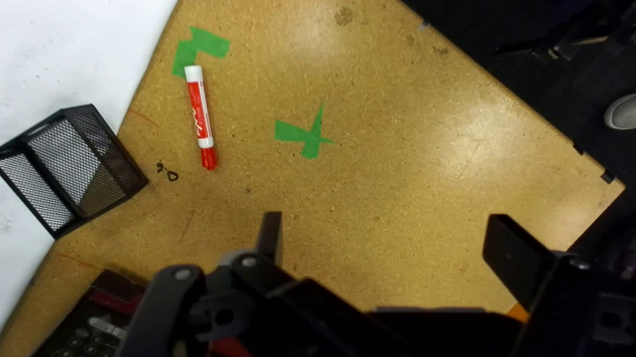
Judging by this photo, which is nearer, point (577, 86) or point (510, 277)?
point (510, 277)

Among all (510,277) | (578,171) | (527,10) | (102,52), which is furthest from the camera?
(527,10)

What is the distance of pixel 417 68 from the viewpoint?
0.429 meters

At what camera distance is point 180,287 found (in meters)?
0.101

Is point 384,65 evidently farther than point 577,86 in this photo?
No

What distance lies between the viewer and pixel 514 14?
1.210 metres

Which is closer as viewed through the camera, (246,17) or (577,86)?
(246,17)

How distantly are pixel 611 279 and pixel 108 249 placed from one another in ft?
1.652

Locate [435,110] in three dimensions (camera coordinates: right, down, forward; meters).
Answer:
(0.140, -0.081, 0.445)

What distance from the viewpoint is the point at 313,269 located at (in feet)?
1.622

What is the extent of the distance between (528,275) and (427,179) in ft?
1.141

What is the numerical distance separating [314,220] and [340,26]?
0.232 metres

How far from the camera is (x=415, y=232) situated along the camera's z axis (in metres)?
0.490

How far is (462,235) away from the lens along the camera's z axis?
1.632 ft

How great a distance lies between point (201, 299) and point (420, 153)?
1.289 feet

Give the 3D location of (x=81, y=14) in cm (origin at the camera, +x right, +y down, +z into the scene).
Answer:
(-24.9, -17.3, 39.4)

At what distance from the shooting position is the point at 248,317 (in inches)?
4.55

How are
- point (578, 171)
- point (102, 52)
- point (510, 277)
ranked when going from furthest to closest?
1. point (578, 171)
2. point (102, 52)
3. point (510, 277)

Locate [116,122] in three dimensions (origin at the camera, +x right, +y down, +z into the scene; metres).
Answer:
(-0.231, -0.064, 0.429)

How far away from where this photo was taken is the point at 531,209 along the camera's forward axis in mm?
494

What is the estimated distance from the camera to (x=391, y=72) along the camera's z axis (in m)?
0.429

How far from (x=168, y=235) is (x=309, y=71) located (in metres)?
0.267

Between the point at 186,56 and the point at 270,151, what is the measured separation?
0.140 metres
